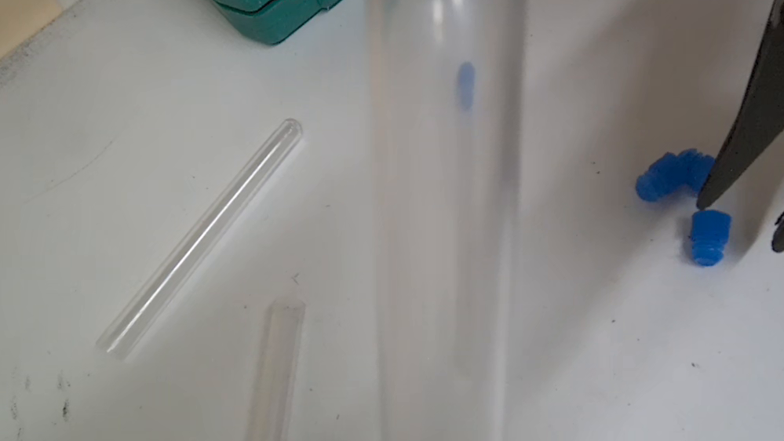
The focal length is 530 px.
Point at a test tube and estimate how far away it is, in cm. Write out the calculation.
Location: (136, 318)
Edge pixels: (108, 352), (294, 120)
Span in the image = sqrt((294 - 108)**2 + (352 - 120)**2) = 297 px
Physical span ~ 15.3 cm
Distance = focal length * physical span / span in the image = 530 * 15.3 / 297 = 27.3 cm
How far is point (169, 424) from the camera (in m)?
0.247
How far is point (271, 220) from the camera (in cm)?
28.5
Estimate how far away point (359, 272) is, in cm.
26.4
